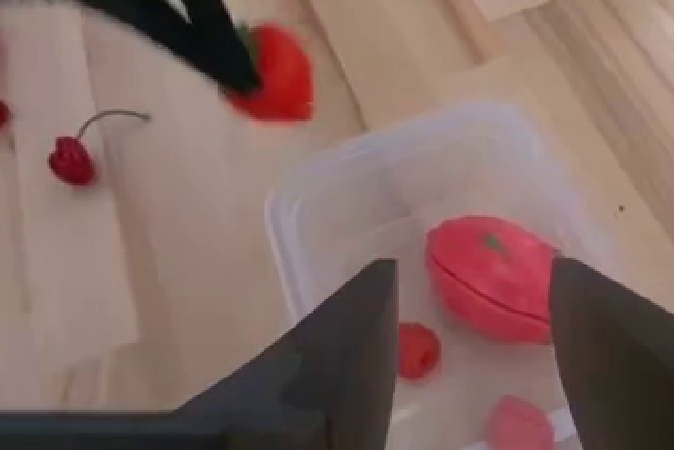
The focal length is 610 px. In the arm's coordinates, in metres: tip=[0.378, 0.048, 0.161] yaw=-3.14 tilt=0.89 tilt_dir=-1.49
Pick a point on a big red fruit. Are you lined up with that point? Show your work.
Big red fruit: pixel (486, 275)
Going straight down, the gripper lands at: (488, 414)
Error right in the image: about 0.002 m
Error up in the image: about 0.048 m
Image right, in the arm's axes = (cos(yaw), sin(yaw)) = (cos(-3.14), sin(-3.14)) = (-1.000, -0.002)
Image up, in the arm's axes = (-sin(yaw), cos(yaw)) = (0.002, -1.000)
Move = error right * image right + error up * image up = 0.002 * (-1.000, -0.002) + 0.048 * (0.002, -1.000) = (-0.002, -0.048) m
Target = tip + move = (0.378, 0.048) + (-0.002, -0.048) = (0.376, 0.000) m
Length of the move = sqrt((-0.002)^2 + (-0.048)^2) = 0.048 m
Lined up (within 0.02 m)? 0.048 >= 0.02, so no
